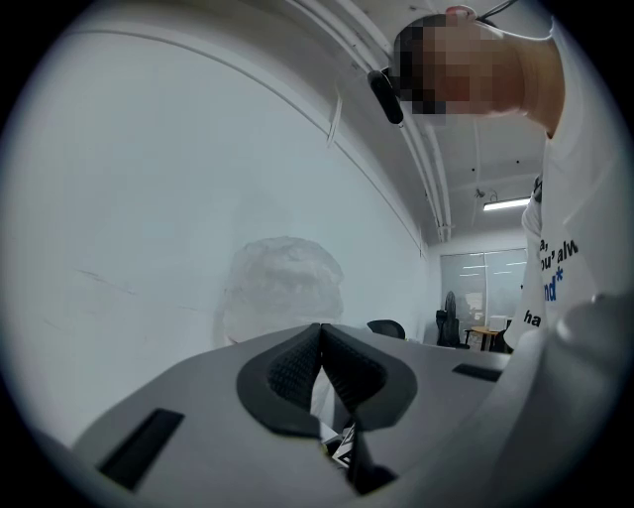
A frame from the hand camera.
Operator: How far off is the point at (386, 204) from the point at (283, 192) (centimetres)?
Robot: 106.0 cm
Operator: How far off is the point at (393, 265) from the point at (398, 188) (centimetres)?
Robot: 109.2 cm
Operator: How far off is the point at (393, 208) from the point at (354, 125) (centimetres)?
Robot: 85.4 cm
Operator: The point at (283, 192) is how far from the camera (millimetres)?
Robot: 505 mm
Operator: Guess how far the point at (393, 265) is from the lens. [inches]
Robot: 47.9 in
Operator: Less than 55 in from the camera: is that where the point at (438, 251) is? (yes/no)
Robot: no
